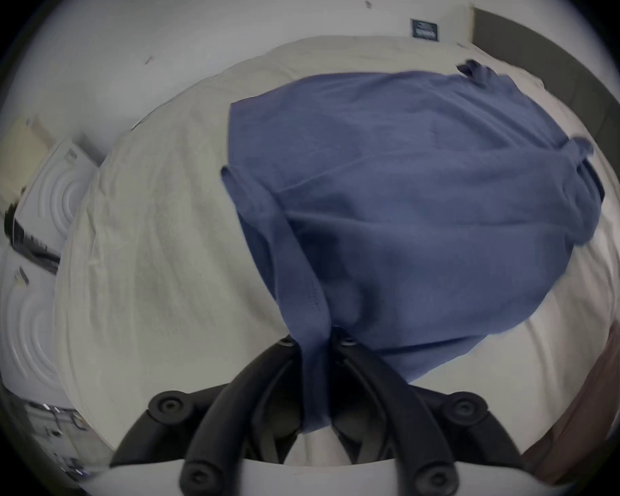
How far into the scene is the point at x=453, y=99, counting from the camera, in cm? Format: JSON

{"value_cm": 15.8}

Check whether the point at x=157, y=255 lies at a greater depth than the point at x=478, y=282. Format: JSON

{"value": true}

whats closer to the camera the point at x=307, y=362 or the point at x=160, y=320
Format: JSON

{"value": "point at x=307, y=362"}

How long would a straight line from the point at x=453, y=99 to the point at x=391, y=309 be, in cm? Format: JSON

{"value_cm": 27.7}

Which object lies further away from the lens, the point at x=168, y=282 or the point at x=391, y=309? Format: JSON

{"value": "point at x=168, y=282"}

